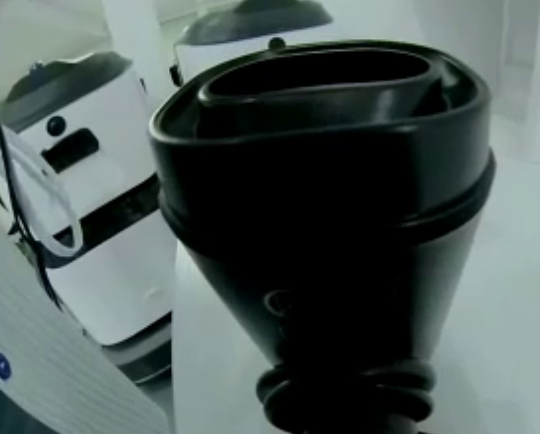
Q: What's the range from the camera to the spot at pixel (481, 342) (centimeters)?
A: 12.6 centimeters, roughly.
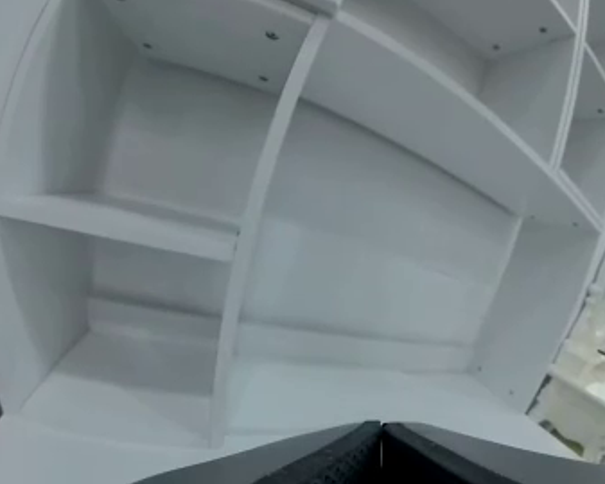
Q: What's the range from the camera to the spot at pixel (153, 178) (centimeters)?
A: 45.8 centimeters, roughly.
